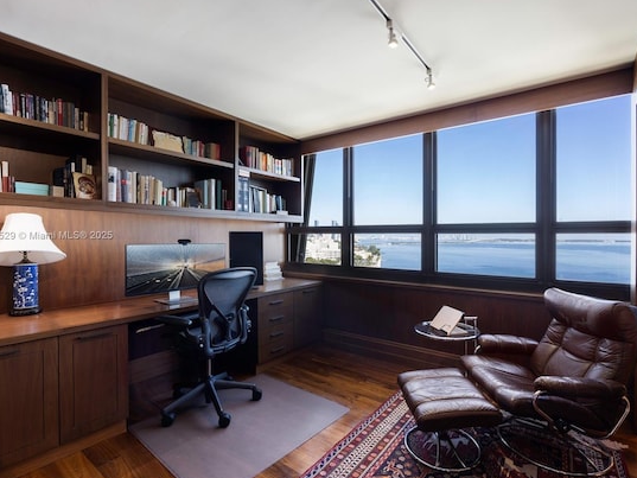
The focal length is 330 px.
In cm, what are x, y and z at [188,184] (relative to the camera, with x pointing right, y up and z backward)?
(-130, 55, -337)

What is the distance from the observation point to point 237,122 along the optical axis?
340cm

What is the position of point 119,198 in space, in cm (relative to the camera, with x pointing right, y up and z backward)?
(-155, 32, -266)

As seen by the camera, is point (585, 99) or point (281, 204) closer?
point (585, 99)

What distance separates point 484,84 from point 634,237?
1.59 m

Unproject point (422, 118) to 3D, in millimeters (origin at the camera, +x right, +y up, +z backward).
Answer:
(1074, 1234, -3239)

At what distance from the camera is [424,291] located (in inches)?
129

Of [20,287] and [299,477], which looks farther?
[20,287]

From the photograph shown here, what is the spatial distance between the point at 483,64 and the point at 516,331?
7.21 ft

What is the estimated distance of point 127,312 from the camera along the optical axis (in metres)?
2.47

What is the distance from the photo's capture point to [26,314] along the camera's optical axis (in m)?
2.35

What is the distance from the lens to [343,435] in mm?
2208

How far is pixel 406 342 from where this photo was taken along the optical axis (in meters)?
3.40

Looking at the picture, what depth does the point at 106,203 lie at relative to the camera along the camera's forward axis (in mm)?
2531

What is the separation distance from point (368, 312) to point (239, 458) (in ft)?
6.65

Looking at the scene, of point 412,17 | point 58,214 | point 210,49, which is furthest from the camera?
point 58,214

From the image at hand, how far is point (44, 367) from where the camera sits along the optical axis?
6.62ft

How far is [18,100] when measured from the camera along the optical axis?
88.9 inches

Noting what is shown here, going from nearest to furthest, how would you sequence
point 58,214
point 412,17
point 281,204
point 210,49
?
point 412,17
point 210,49
point 58,214
point 281,204

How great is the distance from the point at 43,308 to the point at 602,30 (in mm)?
4187

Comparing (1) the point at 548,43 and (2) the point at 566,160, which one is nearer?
(1) the point at 548,43

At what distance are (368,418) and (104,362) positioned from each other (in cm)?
185

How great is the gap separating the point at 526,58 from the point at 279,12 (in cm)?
173
